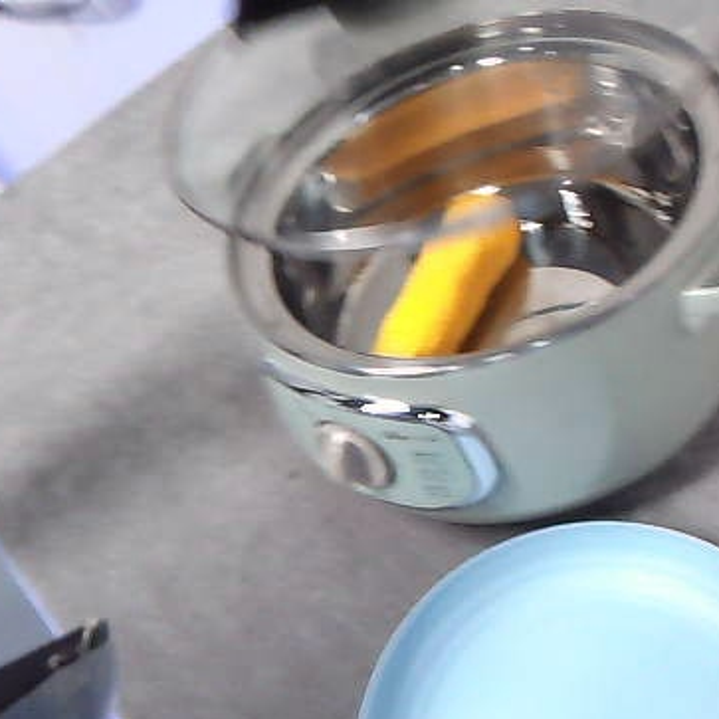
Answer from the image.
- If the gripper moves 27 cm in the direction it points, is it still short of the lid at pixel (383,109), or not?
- Yes.
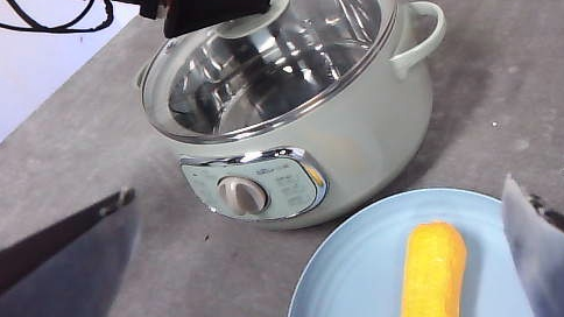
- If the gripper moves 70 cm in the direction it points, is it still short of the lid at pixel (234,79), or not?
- No.
